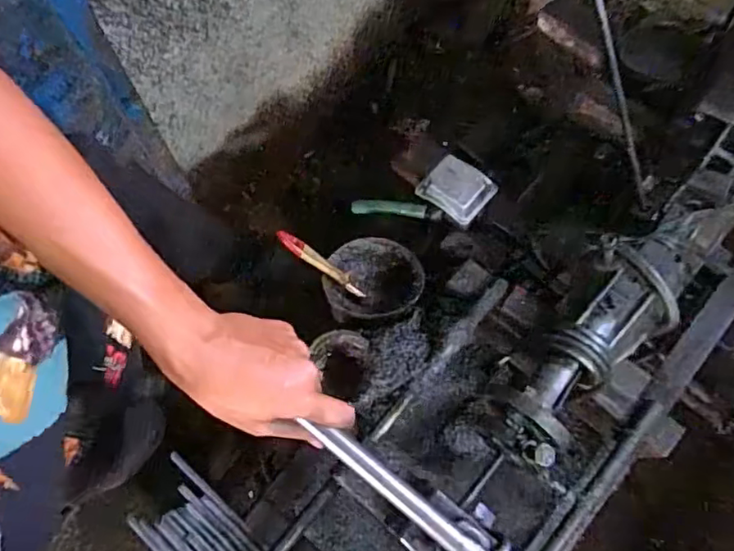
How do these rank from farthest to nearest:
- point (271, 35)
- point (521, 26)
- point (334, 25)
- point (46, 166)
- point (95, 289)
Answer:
point (521, 26), point (334, 25), point (271, 35), point (95, 289), point (46, 166)

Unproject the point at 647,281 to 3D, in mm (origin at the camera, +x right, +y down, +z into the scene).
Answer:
(284, 6, 610)

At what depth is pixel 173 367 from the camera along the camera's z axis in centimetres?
38.5

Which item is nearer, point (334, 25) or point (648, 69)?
point (648, 69)

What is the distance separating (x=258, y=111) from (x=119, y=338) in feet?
2.974

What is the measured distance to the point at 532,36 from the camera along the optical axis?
1418 millimetres

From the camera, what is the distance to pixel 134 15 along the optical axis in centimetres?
84.2

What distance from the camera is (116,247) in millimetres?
359

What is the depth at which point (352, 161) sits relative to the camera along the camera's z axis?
138.7cm

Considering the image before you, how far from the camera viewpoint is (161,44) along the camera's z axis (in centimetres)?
93.0

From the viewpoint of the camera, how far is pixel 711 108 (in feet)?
2.098

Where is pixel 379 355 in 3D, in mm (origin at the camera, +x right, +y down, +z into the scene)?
(14, 90, 658)

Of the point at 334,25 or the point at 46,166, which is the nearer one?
the point at 46,166

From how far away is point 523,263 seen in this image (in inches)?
28.91

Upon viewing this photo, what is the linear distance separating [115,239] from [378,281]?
0.450 m

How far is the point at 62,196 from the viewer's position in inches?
13.20

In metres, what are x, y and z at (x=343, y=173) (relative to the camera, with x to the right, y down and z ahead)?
(-0.058, -0.245, 1.389)

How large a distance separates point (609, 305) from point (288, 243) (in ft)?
1.210

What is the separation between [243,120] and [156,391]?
0.833 m

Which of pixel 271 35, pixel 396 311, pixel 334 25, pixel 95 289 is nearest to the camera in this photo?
pixel 95 289

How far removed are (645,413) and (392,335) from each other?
282mm

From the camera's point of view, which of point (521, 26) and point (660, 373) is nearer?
point (660, 373)

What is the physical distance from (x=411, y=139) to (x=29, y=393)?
1.162 meters
